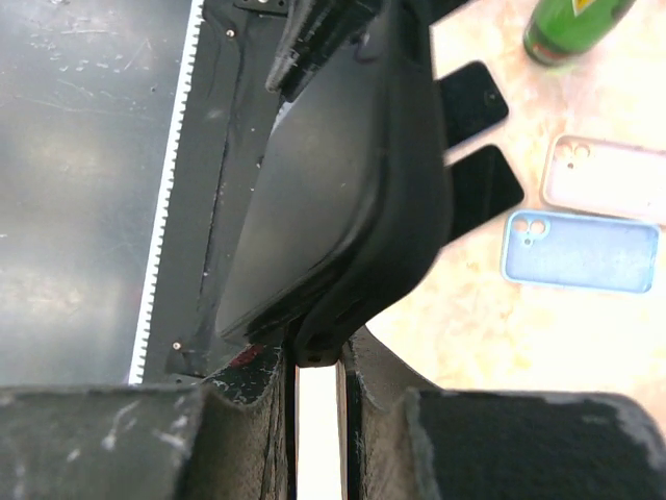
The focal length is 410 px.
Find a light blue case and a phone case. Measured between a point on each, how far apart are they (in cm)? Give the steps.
Light blue case: pixel (588, 252), depth ≈ 41.9 cm
Phone case: pixel (595, 176), depth ≈ 41.7 cm
Gap across the image ≈ 7.9 cm
Depth gap = 41.9 - 41.7 = 0.2 cm
Total distance = sqrt(gap across the image^2 + depth gap^2) = sqrt(7.9^2 + 0.2^2) = 7.9 cm
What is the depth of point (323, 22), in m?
0.134
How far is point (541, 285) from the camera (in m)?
0.427
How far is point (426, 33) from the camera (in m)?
0.078
